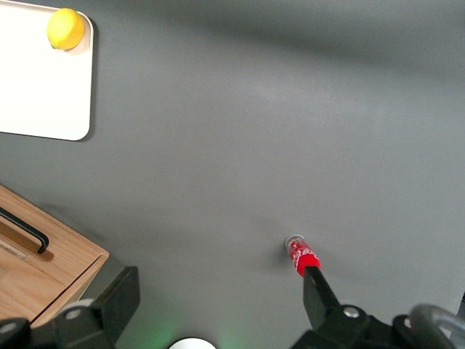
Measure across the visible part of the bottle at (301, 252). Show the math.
Physical span ≈ 4.4 cm
Edges: (292, 258), (310, 248)
Span in pixels = √((310 − 292)² + (258 − 248)²) = 21 px
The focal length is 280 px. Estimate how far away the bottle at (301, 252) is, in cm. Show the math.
Distance from the camera = focal length × physical span ÷ span in pixels = 280 × 4.4 ÷ 21 = 58.7 cm
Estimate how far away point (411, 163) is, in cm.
65.2
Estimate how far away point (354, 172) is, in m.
0.65
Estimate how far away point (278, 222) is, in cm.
66.2
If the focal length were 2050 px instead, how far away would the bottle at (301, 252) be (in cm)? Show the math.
Distance from the camera = focal length × physical span ÷ span in pixels = 2050 × 4.4 ÷ 21 = 429.5 cm
